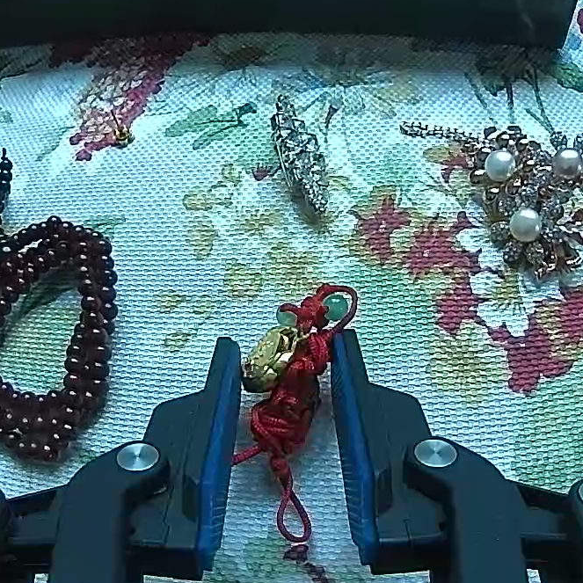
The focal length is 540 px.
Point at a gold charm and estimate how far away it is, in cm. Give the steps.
Position in the image: (263, 367)
Endpoints: (248, 390), (291, 325)
Apparent size = √((291 − 248)² + (390 − 325)²) = 78 px
Physical size ≈ 1.8 cm
Depth = focal length × physical size ÷ apparent size = 540 × 1.8 ÷ 78 = 12.5 cm
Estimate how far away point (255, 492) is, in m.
0.12
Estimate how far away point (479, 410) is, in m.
0.12
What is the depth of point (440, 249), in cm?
15.0
